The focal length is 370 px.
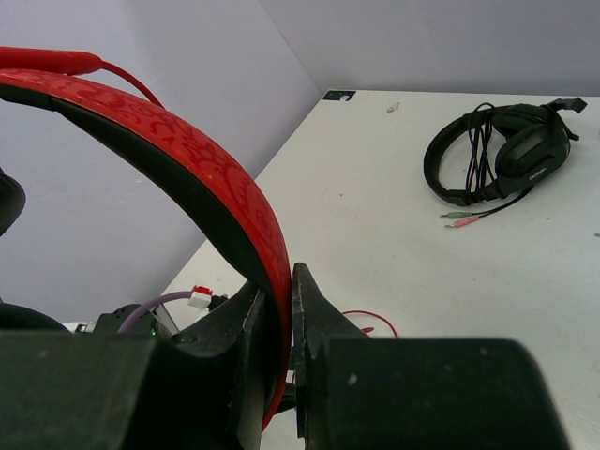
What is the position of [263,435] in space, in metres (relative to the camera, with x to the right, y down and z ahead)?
(-0.052, 0.295, 0.525)

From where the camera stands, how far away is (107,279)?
33.11 inches

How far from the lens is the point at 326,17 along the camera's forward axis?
0.763m

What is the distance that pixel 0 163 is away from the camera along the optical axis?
66.5 cm

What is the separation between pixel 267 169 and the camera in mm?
942

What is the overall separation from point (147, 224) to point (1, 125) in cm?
32.4

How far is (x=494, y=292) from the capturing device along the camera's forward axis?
0.456 meters

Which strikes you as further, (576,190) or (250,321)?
(576,190)

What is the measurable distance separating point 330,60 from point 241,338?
3.002 ft

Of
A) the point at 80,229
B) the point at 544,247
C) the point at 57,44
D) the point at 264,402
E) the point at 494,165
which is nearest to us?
the point at 264,402

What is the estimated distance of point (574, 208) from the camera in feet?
1.499

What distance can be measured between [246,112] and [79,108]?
0.864m

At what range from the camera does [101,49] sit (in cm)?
70.2

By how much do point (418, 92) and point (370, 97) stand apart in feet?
0.407

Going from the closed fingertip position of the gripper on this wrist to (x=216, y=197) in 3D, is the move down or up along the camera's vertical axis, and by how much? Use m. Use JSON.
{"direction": "up", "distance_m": 0.026}

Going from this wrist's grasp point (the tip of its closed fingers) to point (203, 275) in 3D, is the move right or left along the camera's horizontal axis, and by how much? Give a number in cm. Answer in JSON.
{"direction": "left", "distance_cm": 21.4}

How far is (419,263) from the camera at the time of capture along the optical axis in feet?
1.768

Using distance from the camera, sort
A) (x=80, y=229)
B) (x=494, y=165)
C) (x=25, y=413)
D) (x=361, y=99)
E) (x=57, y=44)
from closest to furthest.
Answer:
(x=25, y=413) < (x=494, y=165) < (x=57, y=44) < (x=80, y=229) < (x=361, y=99)

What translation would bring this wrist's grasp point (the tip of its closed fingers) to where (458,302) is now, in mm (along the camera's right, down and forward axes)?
(212, 77, 325)

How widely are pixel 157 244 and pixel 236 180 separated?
84.3cm

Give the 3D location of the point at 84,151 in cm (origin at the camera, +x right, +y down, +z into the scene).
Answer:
(-43.7, -16.0, 73.7)

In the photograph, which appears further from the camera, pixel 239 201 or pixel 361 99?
pixel 361 99

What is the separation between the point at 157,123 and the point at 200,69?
81.3cm

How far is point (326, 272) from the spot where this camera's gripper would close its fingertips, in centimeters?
48.9

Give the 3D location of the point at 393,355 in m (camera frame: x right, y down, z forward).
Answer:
(0.009, 0.012, 0.034)

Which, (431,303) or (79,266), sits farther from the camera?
(79,266)

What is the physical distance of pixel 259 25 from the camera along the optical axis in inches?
34.01
